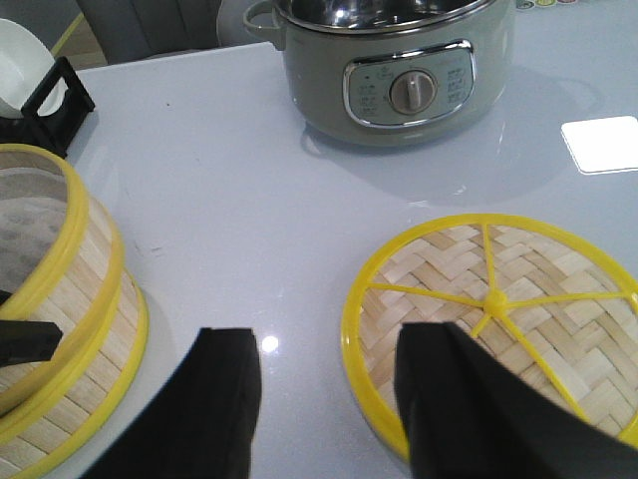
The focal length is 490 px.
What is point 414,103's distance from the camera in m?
0.453

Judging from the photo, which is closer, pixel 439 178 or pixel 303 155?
pixel 439 178

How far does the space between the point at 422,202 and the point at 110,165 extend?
14.83 inches

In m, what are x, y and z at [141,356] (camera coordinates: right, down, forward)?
(-0.142, 0.105, 0.402)

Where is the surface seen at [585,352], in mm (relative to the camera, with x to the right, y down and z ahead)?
(174, 80, 320)

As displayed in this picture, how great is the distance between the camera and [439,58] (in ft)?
1.420

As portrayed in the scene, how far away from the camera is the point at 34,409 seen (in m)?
0.323

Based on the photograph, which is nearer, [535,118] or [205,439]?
[205,439]

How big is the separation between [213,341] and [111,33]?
1.522 metres

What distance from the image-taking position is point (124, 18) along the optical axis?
1.384m

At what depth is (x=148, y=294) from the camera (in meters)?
0.453

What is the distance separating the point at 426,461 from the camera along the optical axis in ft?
0.260

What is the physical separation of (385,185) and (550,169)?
0.520ft

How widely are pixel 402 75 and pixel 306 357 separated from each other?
25.7cm

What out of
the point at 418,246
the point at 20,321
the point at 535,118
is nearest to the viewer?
the point at 20,321

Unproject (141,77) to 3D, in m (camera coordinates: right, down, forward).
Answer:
(-0.259, -0.224, 0.735)

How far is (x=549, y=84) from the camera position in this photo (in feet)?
1.858

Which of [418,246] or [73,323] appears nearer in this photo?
[73,323]

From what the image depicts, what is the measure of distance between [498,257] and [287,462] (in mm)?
214

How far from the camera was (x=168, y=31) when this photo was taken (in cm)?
143.8

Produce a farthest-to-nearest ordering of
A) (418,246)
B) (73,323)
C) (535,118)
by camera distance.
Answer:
1. (535,118)
2. (418,246)
3. (73,323)

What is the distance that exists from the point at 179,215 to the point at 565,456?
1.615 ft

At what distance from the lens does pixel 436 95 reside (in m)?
0.453
